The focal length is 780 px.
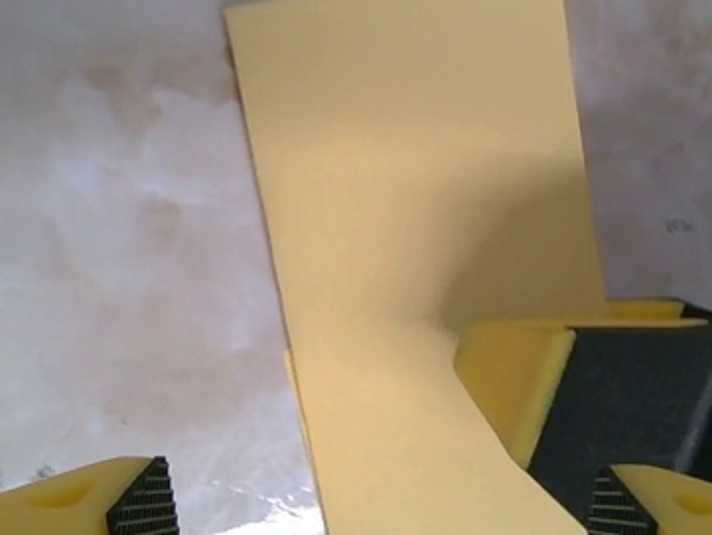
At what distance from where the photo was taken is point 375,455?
235mm

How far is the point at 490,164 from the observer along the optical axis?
223mm

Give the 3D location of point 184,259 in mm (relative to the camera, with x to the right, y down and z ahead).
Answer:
(-46, -2, 213)

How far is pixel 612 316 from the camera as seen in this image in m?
0.233

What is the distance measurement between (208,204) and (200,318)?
0.103ft

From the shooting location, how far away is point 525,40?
0.727 ft

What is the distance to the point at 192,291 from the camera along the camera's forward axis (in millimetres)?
214

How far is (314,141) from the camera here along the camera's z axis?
0.216 meters

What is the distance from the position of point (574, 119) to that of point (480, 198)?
0.037m

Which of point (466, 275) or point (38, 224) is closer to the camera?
point (38, 224)

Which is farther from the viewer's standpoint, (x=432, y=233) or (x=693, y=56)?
(x=693, y=56)

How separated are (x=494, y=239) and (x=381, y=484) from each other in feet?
0.265

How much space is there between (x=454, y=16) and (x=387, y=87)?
2.9 centimetres

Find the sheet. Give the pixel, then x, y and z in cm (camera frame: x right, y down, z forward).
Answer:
(413, 190), at (1.6, -2.2, 22.1)

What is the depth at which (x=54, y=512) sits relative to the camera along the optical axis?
0.257 feet

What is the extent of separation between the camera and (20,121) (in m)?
0.192

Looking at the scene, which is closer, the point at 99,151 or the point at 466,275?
the point at 99,151

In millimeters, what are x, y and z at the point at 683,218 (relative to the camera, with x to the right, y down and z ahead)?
(125, -19, 292)
